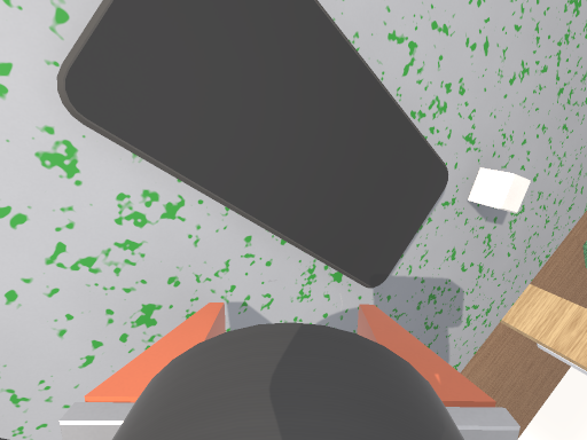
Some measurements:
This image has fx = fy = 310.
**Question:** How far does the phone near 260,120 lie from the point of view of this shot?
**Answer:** 4.3 inches

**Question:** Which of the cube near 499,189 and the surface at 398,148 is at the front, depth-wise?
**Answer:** the surface at 398,148

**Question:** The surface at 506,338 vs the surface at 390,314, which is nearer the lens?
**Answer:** the surface at 390,314

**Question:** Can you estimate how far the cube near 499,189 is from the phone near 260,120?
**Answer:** 5.8 inches

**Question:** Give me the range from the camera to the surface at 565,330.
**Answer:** 71.6 inches

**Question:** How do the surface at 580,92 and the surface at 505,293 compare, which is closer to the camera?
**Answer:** the surface at 580,92

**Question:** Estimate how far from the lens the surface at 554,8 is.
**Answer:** 7.0 inches

